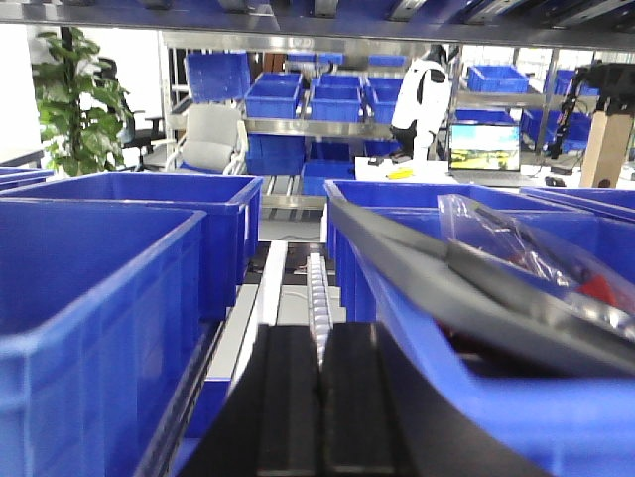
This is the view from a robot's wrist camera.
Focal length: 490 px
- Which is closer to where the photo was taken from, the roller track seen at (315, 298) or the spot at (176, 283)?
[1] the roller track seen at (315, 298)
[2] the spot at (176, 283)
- [2] the spot at (176, 283)
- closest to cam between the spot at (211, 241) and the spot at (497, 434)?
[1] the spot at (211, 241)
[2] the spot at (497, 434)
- [2] the spot at (497, 434)
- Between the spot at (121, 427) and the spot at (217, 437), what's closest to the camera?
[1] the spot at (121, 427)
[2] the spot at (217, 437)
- [2] the spot at (217, 437)
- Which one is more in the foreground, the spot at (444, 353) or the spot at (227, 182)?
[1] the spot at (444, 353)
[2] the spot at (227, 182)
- [1] the spot at (444, 353)
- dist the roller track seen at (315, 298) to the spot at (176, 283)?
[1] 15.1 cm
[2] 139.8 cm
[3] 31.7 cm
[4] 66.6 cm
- [3] 31.7 cm
